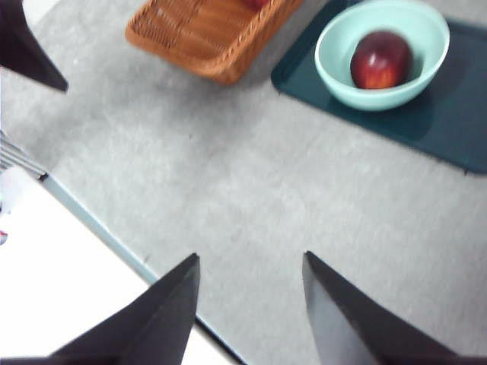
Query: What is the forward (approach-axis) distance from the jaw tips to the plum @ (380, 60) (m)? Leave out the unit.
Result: 0.241
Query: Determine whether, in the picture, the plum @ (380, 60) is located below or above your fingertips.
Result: above
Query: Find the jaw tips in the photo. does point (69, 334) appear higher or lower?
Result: lower
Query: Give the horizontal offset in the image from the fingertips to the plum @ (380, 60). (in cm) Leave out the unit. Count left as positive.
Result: -12.4
